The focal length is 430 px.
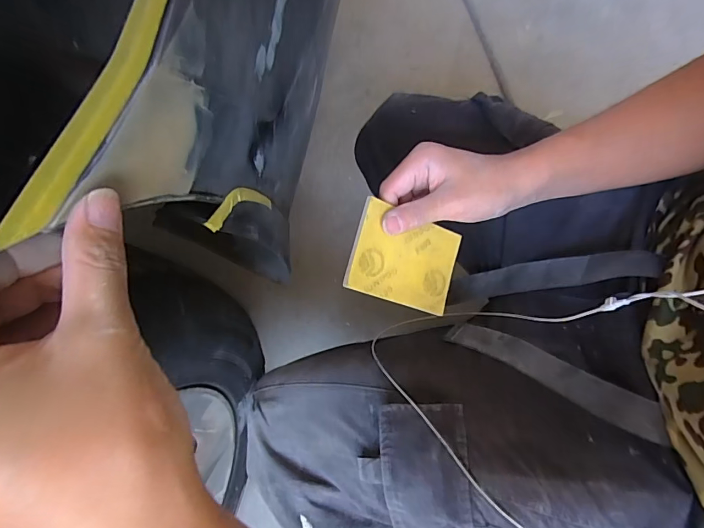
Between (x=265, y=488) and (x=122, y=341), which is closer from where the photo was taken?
(x=122, y=341)

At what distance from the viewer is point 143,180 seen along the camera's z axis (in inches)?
8.23

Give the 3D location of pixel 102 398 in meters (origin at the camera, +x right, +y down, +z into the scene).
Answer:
(-0.080, 0.043, 0.138)

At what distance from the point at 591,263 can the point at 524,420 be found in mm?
161

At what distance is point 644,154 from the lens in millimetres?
355

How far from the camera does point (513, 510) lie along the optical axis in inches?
13.99

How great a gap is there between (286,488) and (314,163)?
25.50 inches

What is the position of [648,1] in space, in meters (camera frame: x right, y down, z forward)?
(0.748, -0.662, 1.088)

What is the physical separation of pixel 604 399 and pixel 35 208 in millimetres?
411

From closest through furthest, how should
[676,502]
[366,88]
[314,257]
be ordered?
[676,502], [314,257], [366,88]

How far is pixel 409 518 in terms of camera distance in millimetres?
369

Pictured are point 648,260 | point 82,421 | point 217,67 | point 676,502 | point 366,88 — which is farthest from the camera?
point 366,88

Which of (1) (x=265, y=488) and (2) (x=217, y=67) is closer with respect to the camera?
(2) (x=217, y=67)

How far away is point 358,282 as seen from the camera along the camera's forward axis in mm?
346

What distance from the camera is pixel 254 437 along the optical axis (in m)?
0.42

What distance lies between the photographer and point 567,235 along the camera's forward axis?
455 millimetres

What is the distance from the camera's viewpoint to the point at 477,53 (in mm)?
1015

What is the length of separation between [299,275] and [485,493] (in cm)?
51.3

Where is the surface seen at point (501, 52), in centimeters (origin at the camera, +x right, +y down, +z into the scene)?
(35.1, -49.7, 101.2)

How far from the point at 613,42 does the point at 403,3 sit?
517 millimetres

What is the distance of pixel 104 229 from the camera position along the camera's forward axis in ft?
0.55

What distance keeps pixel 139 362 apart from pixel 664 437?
15.31 inches

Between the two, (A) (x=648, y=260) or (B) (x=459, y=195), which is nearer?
(B) (x=459, y=195)
